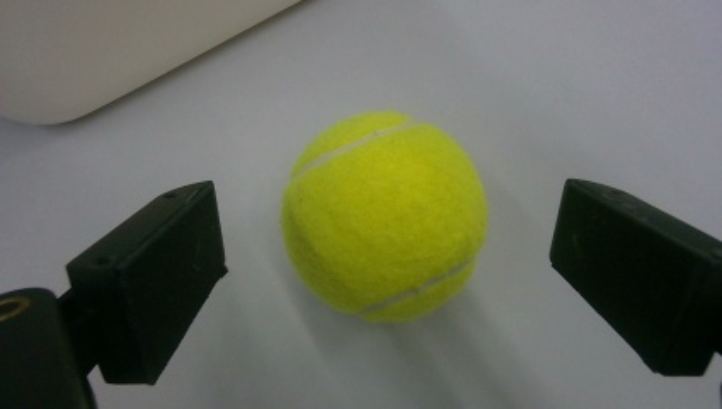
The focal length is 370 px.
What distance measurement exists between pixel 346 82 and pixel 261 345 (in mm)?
129

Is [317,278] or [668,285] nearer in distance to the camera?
[668,285]

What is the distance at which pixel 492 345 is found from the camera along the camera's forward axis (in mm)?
139

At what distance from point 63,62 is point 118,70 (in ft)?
0.07

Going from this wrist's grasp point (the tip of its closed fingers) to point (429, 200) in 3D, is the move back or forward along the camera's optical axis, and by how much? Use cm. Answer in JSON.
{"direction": "back", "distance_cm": 1.8}

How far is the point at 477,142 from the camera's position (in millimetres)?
174

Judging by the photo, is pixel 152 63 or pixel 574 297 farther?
pixel 152 63

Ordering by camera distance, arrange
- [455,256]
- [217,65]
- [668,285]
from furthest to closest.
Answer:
1. [217,65]
2. [455,256]
3. [668,285]

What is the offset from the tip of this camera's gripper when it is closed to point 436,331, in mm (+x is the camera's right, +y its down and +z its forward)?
(20, 42, 29)

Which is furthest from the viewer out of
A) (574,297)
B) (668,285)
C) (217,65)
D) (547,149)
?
(217,65)

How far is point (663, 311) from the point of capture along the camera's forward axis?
0.07 metres

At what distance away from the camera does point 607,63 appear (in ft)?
0.63

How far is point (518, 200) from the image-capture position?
0.534 feet

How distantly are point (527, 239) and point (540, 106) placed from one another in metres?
0.07

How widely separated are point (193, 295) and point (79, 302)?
2.3cm

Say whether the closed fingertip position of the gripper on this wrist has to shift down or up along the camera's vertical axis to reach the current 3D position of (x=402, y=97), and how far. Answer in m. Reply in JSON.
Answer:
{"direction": "up", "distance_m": 0.059}

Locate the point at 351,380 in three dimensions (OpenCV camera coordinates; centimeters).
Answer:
(-0.3, 6.5, 13.5)

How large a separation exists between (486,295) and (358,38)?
14.6 cm

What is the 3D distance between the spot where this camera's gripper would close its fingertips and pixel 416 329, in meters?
0.05

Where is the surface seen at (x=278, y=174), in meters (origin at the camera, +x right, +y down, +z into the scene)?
(-0.037, -0.013, 0.169)

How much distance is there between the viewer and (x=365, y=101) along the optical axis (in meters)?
0.18

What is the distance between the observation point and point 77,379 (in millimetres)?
46

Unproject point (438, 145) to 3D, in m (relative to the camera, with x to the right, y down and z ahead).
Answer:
(0.022, -0.016, 0.104)

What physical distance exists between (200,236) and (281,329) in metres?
0.07

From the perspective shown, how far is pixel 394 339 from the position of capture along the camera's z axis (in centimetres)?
14.1

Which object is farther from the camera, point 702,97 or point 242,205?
point 702,97

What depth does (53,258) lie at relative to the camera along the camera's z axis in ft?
0.51
